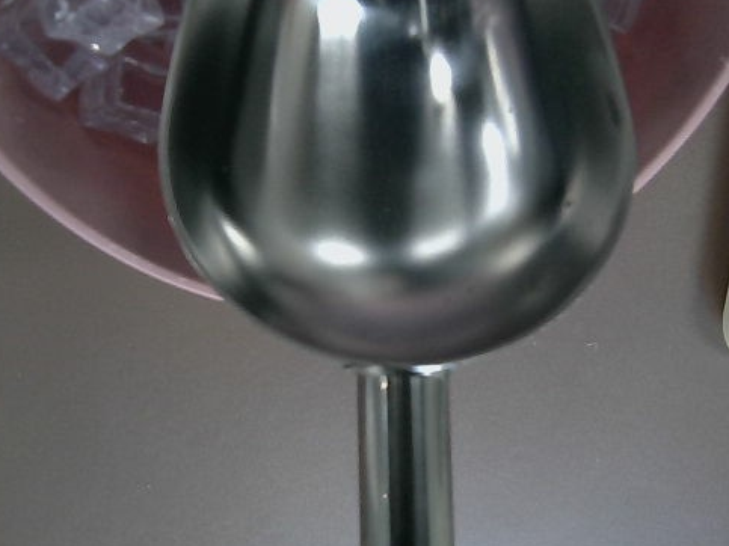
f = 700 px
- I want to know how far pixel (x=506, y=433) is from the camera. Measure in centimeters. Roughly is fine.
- 32 cm
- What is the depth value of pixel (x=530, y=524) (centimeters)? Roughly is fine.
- 34 cm
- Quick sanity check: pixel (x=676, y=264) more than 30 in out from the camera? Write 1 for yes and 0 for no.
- 0
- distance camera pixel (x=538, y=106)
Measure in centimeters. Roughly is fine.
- 12 cm
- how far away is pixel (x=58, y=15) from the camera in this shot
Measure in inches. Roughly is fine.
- 7 in
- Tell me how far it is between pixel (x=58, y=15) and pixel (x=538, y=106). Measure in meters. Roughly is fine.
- 0.12 m
